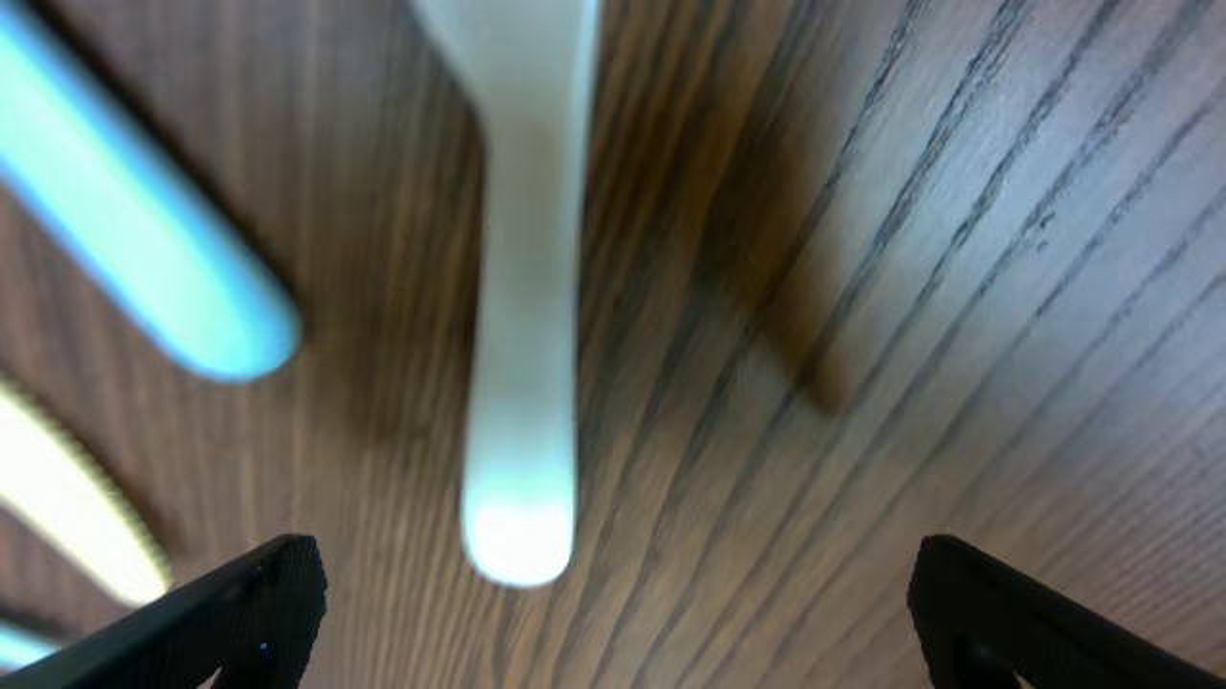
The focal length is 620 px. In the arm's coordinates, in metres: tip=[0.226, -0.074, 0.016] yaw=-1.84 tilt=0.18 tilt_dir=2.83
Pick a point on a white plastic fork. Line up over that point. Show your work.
White plastic fork: pixel (518, 44)
Where the gripper would land: (608, 450)
Offset right in the image ≈ -0.012 m
Offset up in the image ≈ 0.068 m
Image right, in the arm's axes = (cos(yaw), sin(yaw)) = (cos(-1.84), sin(-1.84)) = (-0.266, -0.964)
Image up, in the arm's axes = (-sin(yaw), cos(yaw)) = (0.964, -0.266)
Move = offset right * image right + offset up * image up = -0.012 * (-0.266, -0.964) + 0.068 * (0.964, -0.266) = (0.069, -0.007) m
Goal = tip + move = (0.226, -0.074) + (0.069, -0.007) = (0.295, -0.081) m
Distance to move = sqrt(0.069^2 + (-0.007)^2) = 0.069 m
Lined up to begin with (within 0.02 m)? 0.069 >= 0.02, so no
